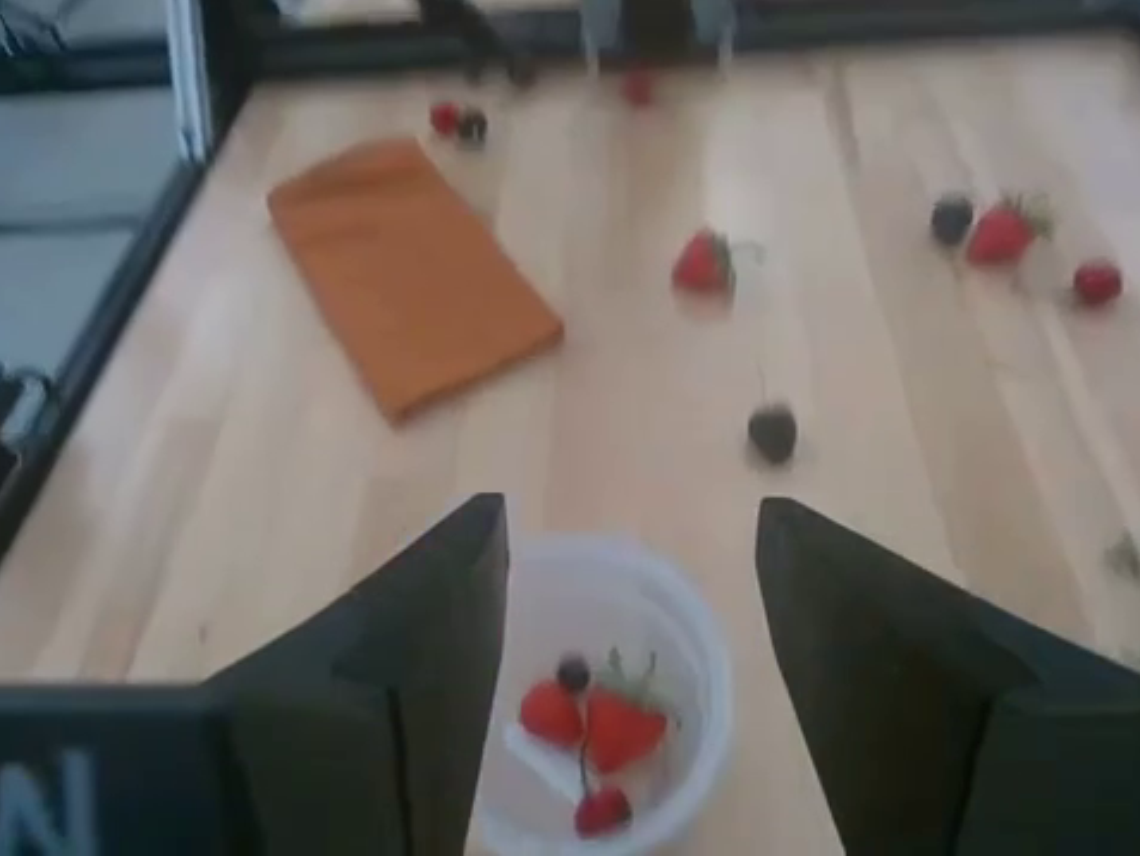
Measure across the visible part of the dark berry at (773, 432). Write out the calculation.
True span ≈ 3.0 cm
Edges: (773, 405), (773, 465)
Span in the image = 465 - 405 = 60 px
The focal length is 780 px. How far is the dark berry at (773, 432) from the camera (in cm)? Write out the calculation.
Distance from the camera = focal length * true span / span in the image = 780 * 3.0 / 60 = 39.0 cm
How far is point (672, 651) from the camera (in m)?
0.279
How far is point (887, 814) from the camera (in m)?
0.075
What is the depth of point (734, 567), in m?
0.355
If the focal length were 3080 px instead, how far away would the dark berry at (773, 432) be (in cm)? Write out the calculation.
Distance from the camera = focal length * true span / span in the image = 3080 * 3.0 / 60 = 154.0 cm
